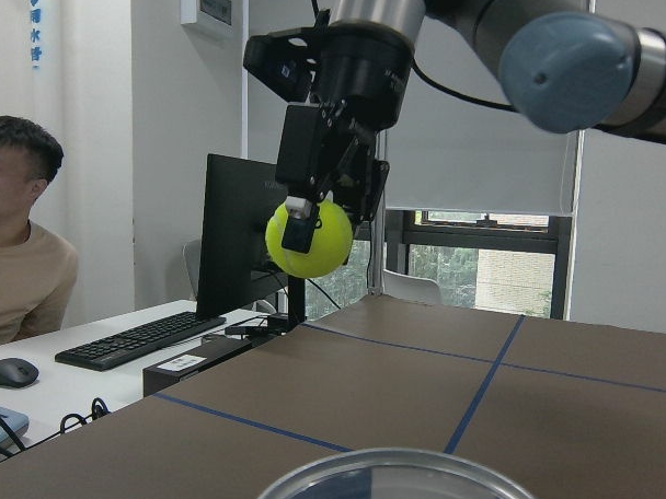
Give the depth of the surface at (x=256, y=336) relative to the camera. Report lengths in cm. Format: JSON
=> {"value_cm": 119}
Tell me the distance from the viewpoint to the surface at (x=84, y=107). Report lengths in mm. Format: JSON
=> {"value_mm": 2231}
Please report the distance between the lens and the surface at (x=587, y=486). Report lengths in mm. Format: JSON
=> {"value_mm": 510}
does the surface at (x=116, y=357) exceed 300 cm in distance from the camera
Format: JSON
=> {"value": false}
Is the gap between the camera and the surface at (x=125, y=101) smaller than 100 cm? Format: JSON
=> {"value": false}
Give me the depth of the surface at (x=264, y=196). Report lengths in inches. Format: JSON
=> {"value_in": 45}
